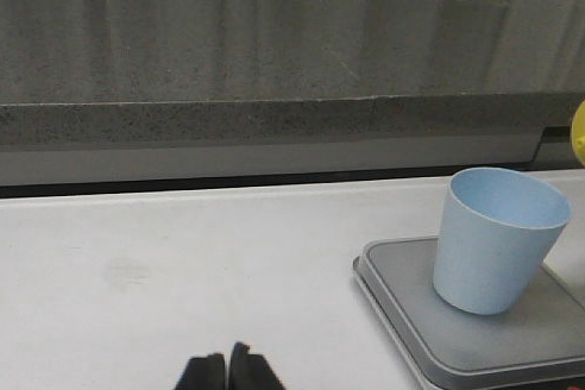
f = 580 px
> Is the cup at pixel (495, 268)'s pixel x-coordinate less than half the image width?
No
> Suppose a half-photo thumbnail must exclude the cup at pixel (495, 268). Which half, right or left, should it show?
Left
